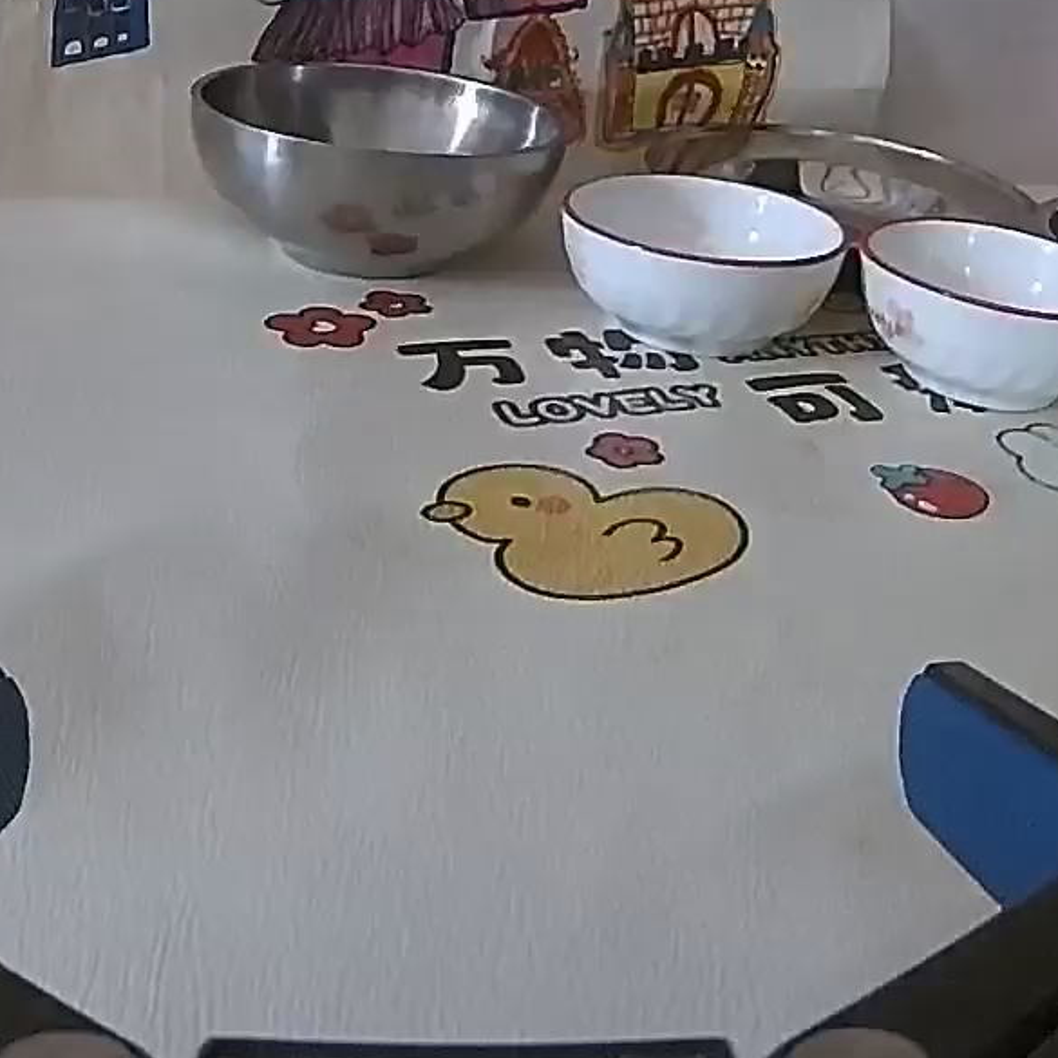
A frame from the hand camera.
the steel bowl near column 373, row 170 - width (mm):
112
farther one between the red-rimmed white bowl near column 995, row 317 and the steel bowl near column 373, row 170:
steel bowl
